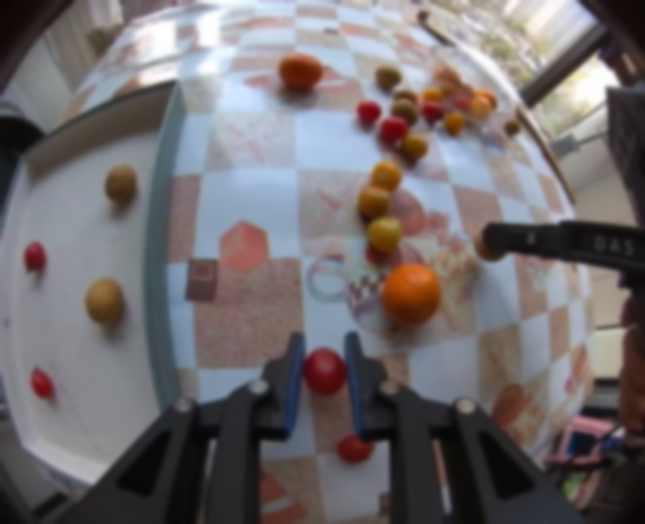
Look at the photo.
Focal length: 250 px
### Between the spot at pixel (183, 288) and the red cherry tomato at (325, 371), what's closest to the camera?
red cherry tomato at (325, 371)

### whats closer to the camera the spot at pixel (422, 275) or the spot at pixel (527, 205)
spot at pixel (422, 275)

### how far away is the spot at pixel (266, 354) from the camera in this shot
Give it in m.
0.135

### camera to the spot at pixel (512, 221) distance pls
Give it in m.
0.199

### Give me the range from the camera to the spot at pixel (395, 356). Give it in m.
0.150

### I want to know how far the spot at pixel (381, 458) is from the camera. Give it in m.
0.134

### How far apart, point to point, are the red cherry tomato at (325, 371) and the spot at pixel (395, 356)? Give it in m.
0.061

